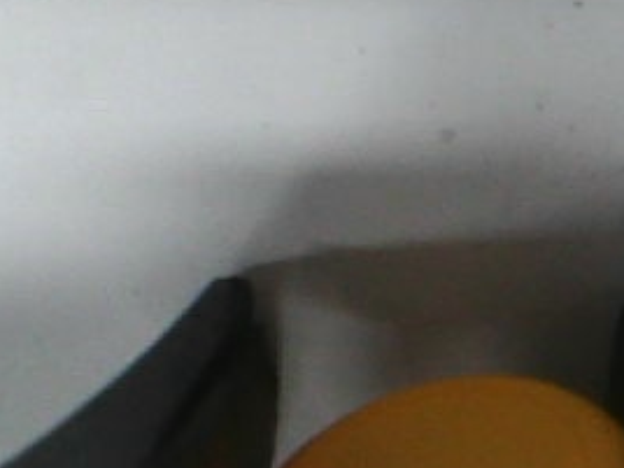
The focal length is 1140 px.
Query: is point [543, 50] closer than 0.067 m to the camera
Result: no
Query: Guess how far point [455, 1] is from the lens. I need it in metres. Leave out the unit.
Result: 0.107
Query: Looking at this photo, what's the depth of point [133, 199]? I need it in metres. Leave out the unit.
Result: 0.119
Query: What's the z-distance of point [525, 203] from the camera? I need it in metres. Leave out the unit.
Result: 0.114
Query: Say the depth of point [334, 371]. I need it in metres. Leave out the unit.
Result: 0.124
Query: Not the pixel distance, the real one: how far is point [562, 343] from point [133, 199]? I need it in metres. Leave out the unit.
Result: 0.047
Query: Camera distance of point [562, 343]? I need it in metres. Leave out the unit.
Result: 0.120
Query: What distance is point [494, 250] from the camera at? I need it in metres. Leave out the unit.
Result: 0.117
